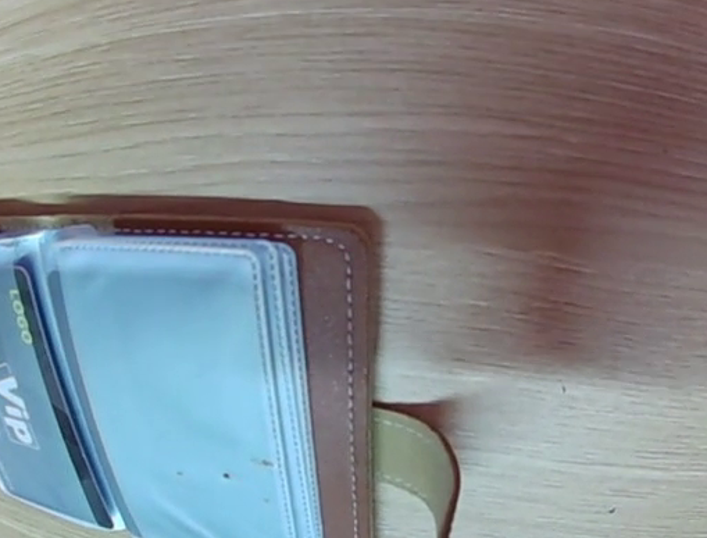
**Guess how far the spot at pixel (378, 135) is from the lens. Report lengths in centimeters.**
10.3 cm.

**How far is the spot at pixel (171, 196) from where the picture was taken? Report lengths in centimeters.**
11.9 cm.

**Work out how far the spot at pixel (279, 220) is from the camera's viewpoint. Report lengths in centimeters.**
11.4 cm.

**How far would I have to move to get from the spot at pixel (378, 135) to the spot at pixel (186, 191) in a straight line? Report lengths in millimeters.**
42 mm.

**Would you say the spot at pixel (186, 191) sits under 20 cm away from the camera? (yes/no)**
Yes.

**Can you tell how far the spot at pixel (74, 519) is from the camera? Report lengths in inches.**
6.4 in.

